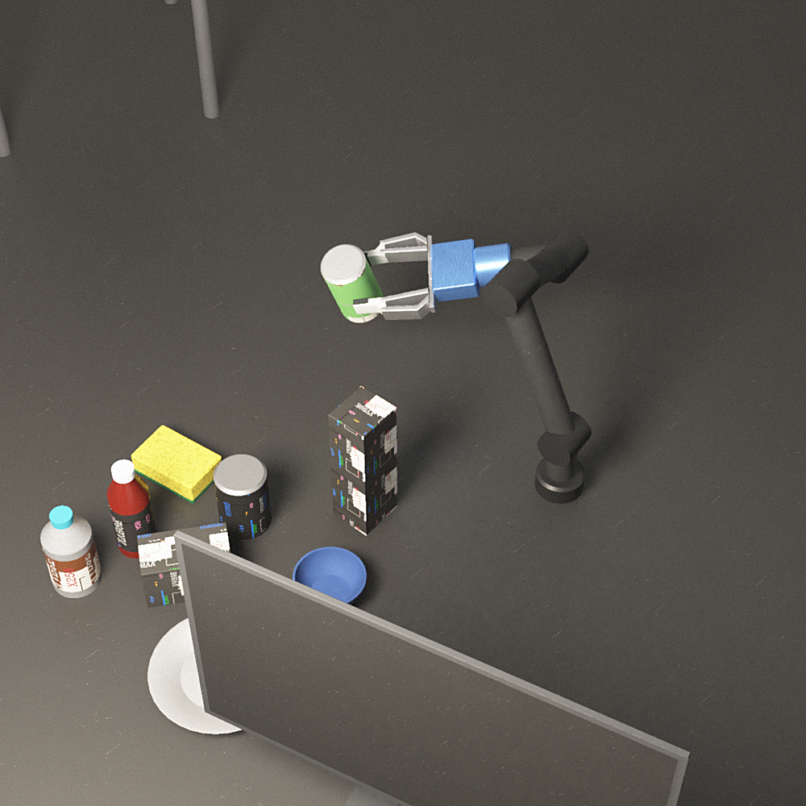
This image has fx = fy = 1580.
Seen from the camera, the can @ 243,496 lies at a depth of 2.17 metres.
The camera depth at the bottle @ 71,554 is 2.11 metres.
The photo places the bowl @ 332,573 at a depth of 2.20 metres.
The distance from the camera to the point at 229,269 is 2.62 metres.
